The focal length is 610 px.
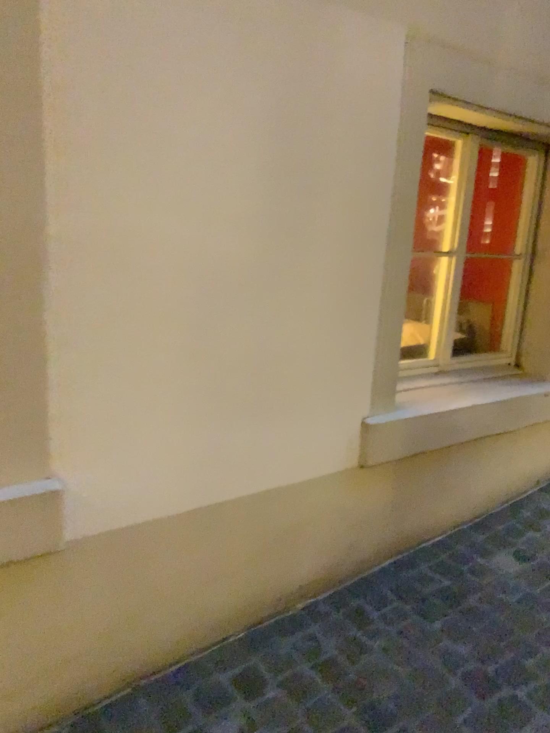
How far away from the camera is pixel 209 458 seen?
1662mm

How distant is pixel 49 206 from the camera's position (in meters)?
1.29

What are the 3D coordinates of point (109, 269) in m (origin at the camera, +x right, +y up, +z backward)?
(-0.38, 0.20, -1.39)

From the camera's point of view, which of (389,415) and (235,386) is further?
(389,415)

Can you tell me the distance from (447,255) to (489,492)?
0.99 meters

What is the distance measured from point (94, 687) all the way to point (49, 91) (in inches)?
56.8

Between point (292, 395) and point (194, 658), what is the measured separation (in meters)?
0.80

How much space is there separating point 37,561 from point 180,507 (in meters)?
0.38

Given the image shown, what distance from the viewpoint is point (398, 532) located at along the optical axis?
2219 millimetres

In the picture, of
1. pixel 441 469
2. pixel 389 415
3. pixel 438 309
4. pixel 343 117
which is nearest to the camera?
pixel 343 117

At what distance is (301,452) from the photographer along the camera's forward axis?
6.11ft

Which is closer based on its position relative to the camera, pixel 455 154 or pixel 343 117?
pixel 343 117

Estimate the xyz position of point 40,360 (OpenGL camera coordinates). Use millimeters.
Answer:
(-514, -5, -1343)

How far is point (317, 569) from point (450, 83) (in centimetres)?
163

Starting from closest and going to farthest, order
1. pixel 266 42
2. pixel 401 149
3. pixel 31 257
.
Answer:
pixel 31 257 < pixel 266 42 < pixel 401 149

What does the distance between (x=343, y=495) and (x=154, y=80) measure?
135cm

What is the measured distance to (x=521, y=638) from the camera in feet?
5.99

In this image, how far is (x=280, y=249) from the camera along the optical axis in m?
1.67

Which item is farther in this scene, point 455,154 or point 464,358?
point 464,358

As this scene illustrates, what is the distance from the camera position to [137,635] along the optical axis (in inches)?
64.5

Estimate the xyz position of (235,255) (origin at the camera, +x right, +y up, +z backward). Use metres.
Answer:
(-0.10, 0.27, -1.59)

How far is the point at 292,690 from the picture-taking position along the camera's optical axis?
1.63 m

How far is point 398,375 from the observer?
236 centimetres
